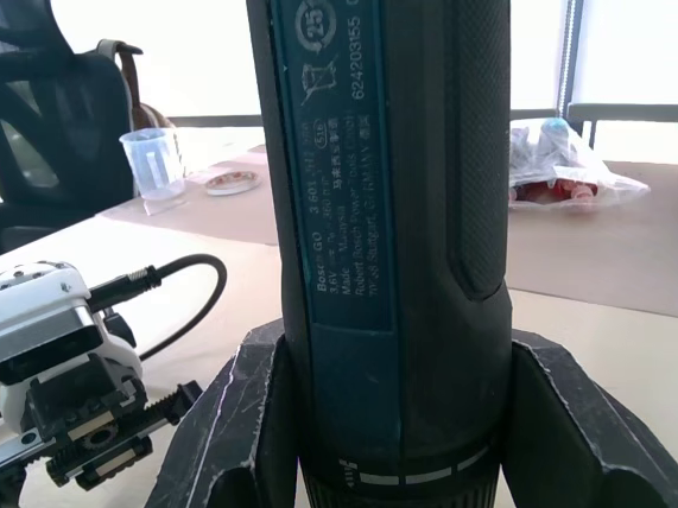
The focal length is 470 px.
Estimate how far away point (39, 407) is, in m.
0.191
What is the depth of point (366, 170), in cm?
6.0
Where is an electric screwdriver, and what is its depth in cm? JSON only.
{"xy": [385, 94], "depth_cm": 5.8}
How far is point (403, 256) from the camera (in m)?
0.062
